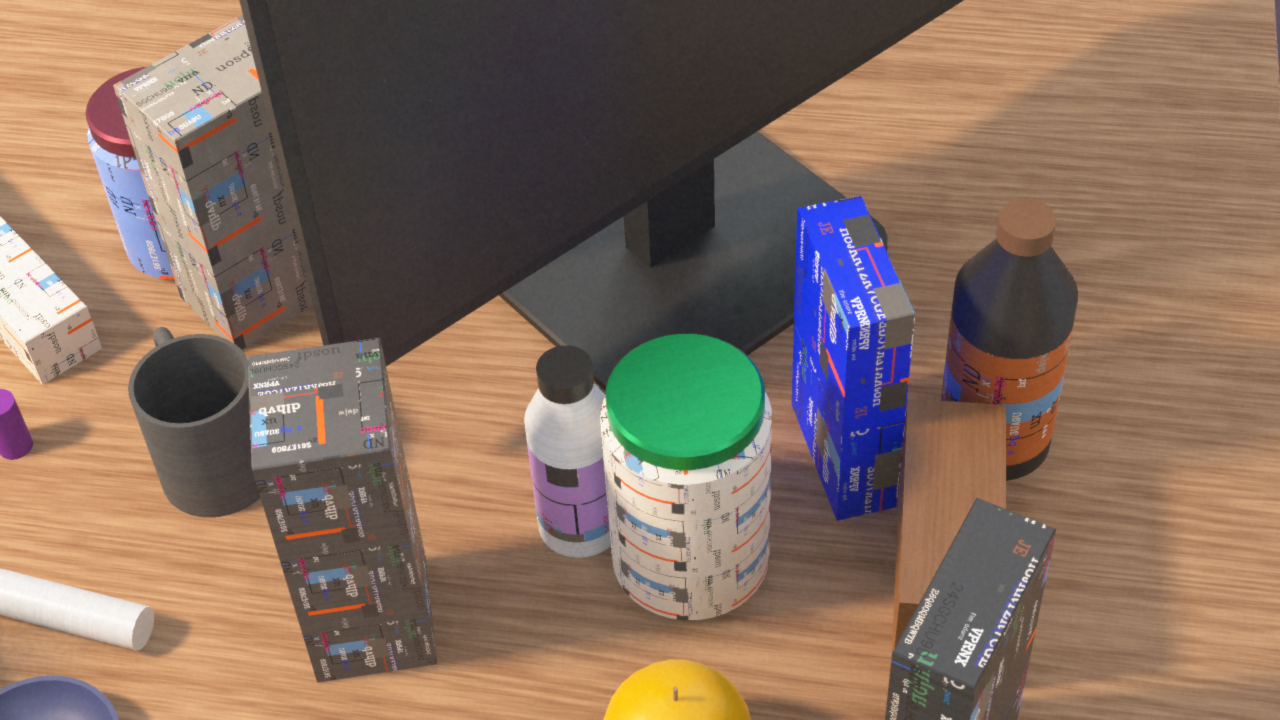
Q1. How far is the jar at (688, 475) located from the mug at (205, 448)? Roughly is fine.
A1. Approximately 12 inches.

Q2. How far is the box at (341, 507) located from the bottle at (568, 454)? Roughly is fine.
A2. Approximately 6 inches.

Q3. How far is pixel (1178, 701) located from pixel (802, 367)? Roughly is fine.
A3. Approximately 11 inches.

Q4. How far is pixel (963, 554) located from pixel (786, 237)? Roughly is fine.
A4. Approximately 16 inches.

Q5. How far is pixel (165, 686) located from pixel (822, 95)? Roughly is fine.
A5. Approximately 24 inches.

